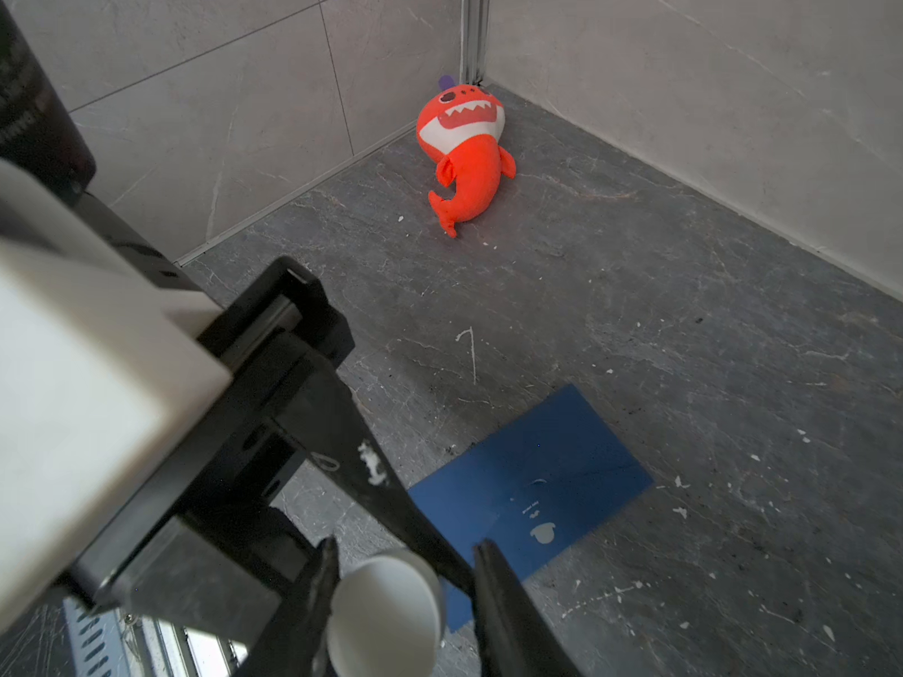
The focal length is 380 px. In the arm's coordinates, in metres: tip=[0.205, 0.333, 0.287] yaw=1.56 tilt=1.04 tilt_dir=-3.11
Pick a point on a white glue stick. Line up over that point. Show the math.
White glue stick: pixel (383, 610)
Going straight down, the gripper lands at: (404, 555)
Error right in the picture: about -0.003 m
Error up in the picture: about -0.010 m
Picture right, in the arm's axes = (cos(yaw), sin(yaw)) = (cos(1.56), sin(1.56)) = (0.011, 1.000)
Picture up, in the arm's axes = (-sin(yaw), cos(yaw)) = (-1.000, 0.011)
Move = error right * picture right + error up * picture up = -0.003 * (0.011, 1.000) + (-0.010) * (-1.000, 0.011) = (0.010, -0.003) m
New position = tip + move = (0.205, 0.333) + (0.010, -0.003) = (0.215, 0.330) m
Length of the move = sqrt(0.010^2 + (-0.003)^2) = 0.010 m
Lined up before the move (within 0.02 m)? 0.010 < 0.02, so yes
